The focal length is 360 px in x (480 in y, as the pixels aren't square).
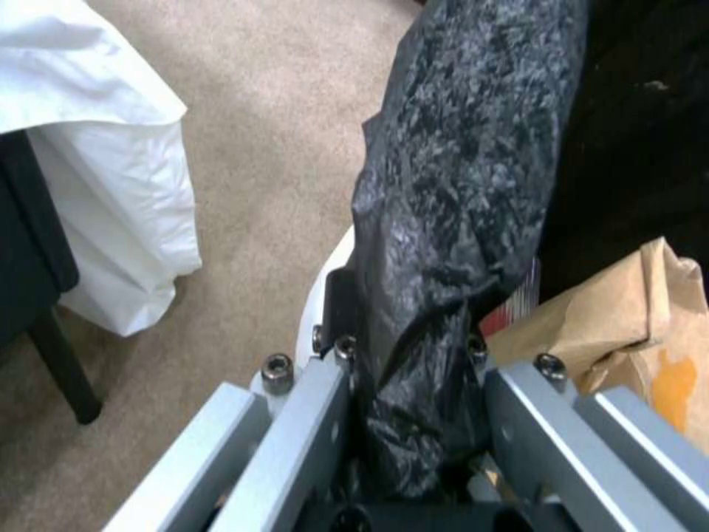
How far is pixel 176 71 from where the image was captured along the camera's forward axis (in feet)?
2.725

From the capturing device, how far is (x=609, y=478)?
0.064 meters

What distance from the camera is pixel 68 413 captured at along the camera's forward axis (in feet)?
1.425

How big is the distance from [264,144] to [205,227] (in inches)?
8.60

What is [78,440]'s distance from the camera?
1.385 feet

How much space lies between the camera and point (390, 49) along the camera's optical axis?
1.158 meters

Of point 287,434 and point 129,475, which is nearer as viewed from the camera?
point 287,434

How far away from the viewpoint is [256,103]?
0.843 meters

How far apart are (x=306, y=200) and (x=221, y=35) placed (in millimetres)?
503

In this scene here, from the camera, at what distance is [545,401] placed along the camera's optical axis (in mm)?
80

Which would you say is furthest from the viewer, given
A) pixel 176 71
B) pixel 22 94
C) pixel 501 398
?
pixel 176 71

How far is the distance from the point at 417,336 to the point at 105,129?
26.6 centimetres

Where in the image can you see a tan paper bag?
[628,310]

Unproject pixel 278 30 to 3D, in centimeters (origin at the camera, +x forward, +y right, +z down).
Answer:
(104.3, -21.8, -50.6)

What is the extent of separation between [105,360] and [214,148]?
0.374 m

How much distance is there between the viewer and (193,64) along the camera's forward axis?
86.0 cm

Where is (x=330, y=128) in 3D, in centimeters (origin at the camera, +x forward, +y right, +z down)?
(86.3, -5.7, -24.2)

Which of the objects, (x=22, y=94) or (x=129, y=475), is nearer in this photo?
(x=22, y=94)
